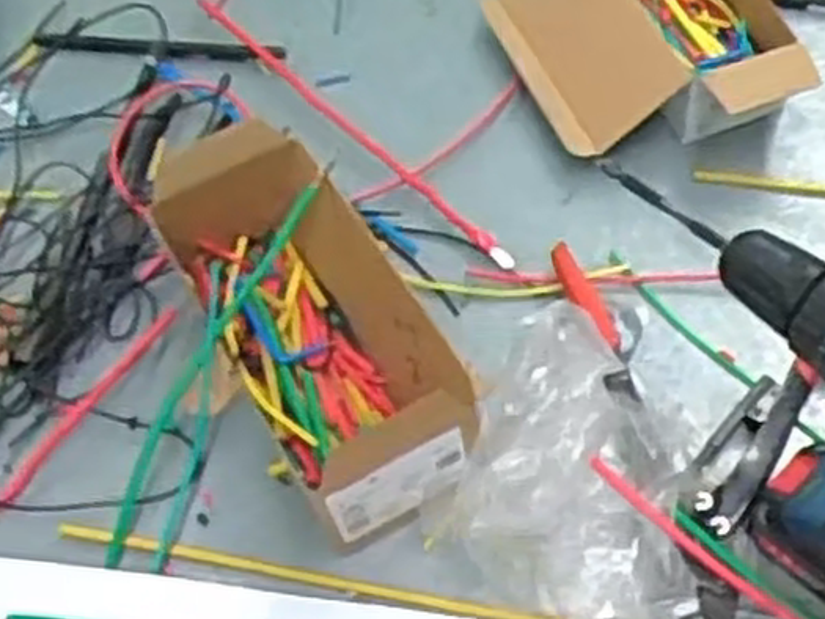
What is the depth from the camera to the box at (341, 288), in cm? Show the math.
Edges: (191, 143), (427, 502)
Physical size parallel to the image plane ≈ 25.3 cm
Size in pixels = √((427 - 191)² + (502 - 143)²) = 430 px
Focal length ≈ 1190 px
Depth = focal length × physical size / size in pixels = 1190 × 25.3 / 430 = 70.0 cm
